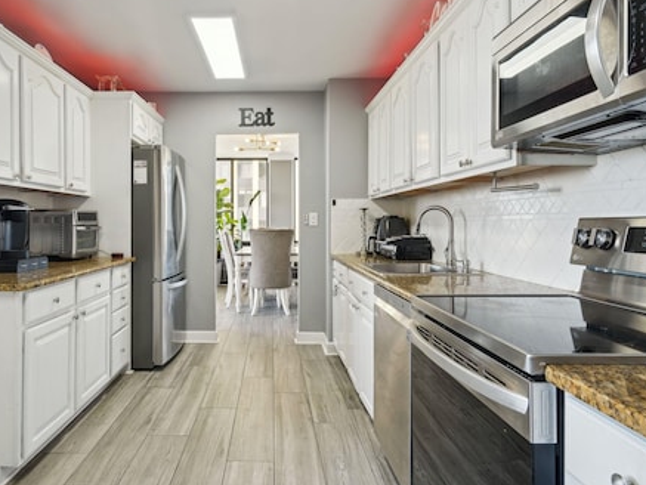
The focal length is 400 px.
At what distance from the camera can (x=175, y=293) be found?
341 cm

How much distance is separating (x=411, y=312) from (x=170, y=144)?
3.20 meters

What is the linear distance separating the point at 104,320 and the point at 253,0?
2276mm

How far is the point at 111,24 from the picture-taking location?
2455 mm

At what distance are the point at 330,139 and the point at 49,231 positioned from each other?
2.47 metres

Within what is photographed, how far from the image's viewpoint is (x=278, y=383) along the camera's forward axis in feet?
9.79

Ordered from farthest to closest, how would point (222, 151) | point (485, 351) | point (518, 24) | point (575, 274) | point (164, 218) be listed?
point (222, 151), point (164, 218), point (575, 274), point (518, 24), point (485, 351)

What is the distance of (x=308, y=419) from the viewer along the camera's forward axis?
8.14 feet

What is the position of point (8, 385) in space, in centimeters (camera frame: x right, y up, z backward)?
(-141, -64, -164)

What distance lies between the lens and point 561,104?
1.21m

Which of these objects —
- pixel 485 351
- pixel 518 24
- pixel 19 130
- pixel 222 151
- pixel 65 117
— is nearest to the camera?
pixel 485 351

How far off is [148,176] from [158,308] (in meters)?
1.08

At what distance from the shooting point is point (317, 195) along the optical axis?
3.99 metres

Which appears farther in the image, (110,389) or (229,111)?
(229,111)

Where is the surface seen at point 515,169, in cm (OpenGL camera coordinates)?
(79, 31, -181)

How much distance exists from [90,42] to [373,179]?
250 centimetres

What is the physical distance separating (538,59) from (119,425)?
2.64 metres

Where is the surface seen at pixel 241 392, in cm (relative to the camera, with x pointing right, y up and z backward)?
(-58, -104, -280)

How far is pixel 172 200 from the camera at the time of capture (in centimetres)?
334

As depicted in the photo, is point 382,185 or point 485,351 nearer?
point 485,351

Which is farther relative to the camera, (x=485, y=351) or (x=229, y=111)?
(x=229, y=111)

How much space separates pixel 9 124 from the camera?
1.93m

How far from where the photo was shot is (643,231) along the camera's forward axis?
4.47ft
